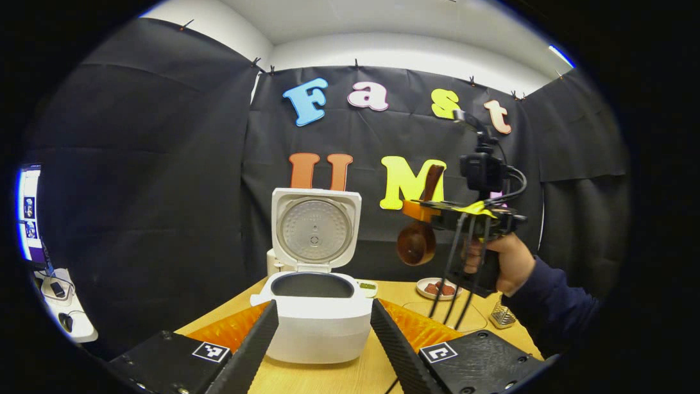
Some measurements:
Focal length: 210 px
<question>Compute the depth of the lid seen at column 314, row 229 in camera coordinates.
a. 247.0 centimetres b. 51.3 centimetres c. 112.6 centimetres d. 541.7 centimetres</question>
<answer>b</answer>
<question>Compute the depth of pixel column 392, row 71 in camera coordinates.
a. 363.2 centimetres b. 187.9 centimetres c. 50.3 centimetres d. 97.3 centimetres</question>
<answer>d</answer>
<question>Compute the depth of pixel column 342, row 69 in camera coordinates.
a. 99.7 centimetres b. 213.7 centimetres</question>
<answer>a</answer>
<question>Compute the depth of pixel column 396, row 72 in camera coordinates.
a. 158.7 centimetres b. 97.1 centimetres</question>
<answer>b</answer>
<question>Compute the depth of pixel column 203, row 204 in camera coordinates.
a. 71.6 centimetres b. 24.1 centimetres c. 41.5 centimetres</question>
<answer>a</answer>
